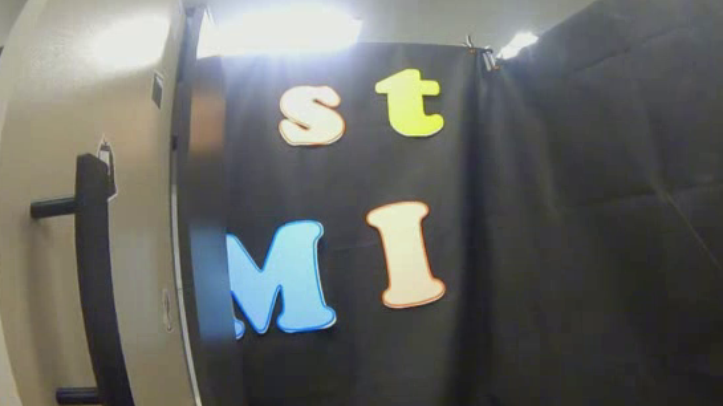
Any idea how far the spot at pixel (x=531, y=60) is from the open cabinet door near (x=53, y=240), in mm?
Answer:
1032mm.
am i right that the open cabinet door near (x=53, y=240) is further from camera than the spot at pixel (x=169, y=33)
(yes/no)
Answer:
No.
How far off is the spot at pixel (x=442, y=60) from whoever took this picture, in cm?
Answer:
118.3cm.
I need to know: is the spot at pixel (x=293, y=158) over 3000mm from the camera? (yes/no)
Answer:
No.
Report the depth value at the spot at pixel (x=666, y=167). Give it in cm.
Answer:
58.3cm.
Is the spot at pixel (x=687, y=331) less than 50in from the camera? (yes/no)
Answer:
Yes.
